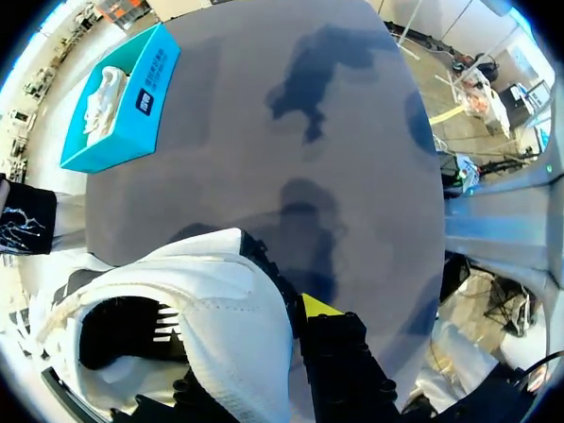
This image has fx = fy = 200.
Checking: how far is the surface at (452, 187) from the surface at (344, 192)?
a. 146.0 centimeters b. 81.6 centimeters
b. 81.6 centimeters
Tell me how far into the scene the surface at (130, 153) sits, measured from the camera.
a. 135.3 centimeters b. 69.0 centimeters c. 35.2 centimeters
c. 35.2 centimeters
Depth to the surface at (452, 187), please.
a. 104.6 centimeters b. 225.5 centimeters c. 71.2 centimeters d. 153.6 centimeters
c. 71.2 centimeters
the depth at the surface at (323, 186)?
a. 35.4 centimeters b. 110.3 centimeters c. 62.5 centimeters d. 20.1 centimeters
a. 35.4 centimeters
